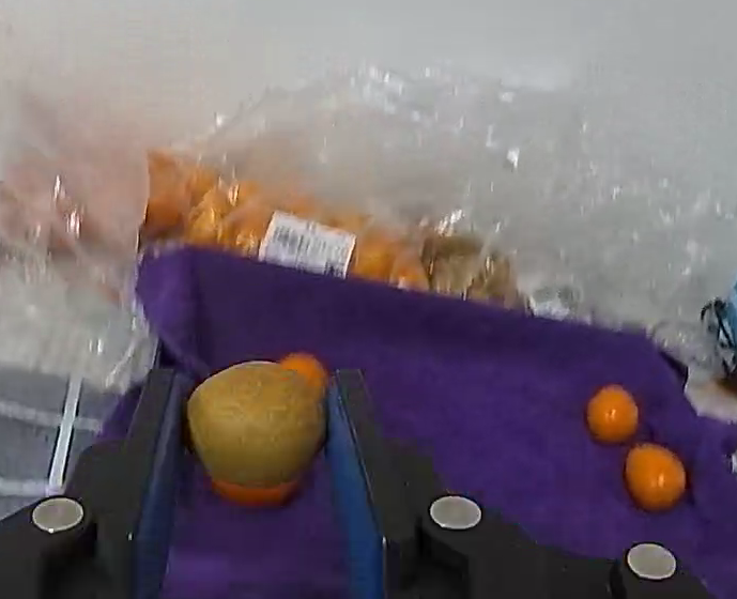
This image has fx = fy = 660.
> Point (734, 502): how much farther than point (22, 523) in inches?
About 10.1 inches
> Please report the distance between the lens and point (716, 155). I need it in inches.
About 22.9 inches
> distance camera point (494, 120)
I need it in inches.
About 16.5 inches
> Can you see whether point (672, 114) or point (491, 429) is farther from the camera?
Point (672, 114)
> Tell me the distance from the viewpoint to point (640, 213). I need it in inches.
About 19.4 inches
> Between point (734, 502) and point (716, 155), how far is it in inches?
About 15.0 inches
